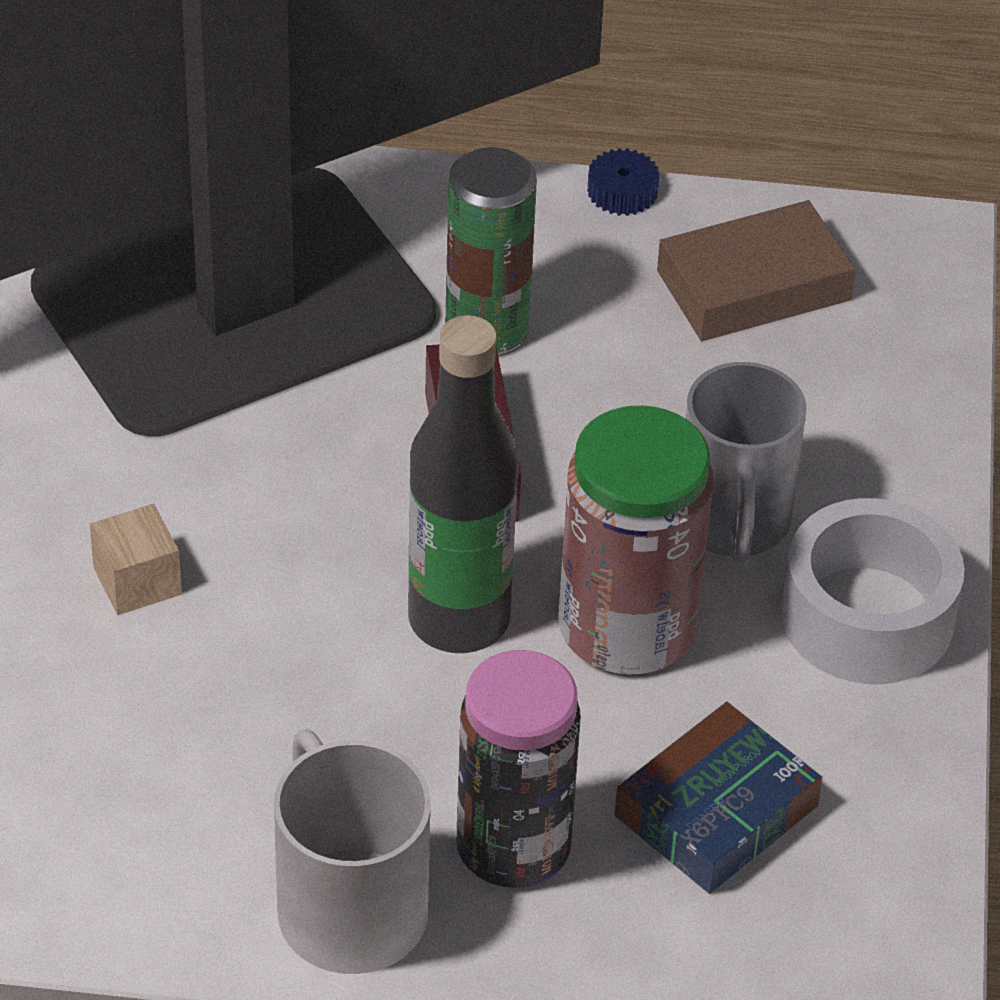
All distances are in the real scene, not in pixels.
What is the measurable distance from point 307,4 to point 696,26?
1559 millimetres

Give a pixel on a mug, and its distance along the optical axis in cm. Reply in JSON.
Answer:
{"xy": [749, 453], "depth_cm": 197.9}

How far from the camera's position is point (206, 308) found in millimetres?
2138

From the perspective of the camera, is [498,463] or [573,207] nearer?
[498,463]

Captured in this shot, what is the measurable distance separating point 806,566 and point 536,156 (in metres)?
1.479

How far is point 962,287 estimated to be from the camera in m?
2.205

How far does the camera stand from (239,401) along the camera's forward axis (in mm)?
2109

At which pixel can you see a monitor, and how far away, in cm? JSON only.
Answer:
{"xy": [228, 154], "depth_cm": 203.8}

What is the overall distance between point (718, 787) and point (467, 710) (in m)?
0.175

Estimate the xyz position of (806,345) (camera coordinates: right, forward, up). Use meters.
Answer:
(0.193, 2.166, 0.097)

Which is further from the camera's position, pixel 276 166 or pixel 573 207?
pixel 573 207

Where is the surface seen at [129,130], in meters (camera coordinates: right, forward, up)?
(-0.218, 2.021, 0.217)

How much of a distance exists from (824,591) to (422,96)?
416mm

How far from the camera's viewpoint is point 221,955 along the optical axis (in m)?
1.845

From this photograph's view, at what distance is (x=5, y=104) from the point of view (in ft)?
6.418

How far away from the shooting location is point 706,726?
6.309 feet

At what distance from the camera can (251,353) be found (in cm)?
213.3

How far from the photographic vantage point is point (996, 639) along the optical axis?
3.002 meters
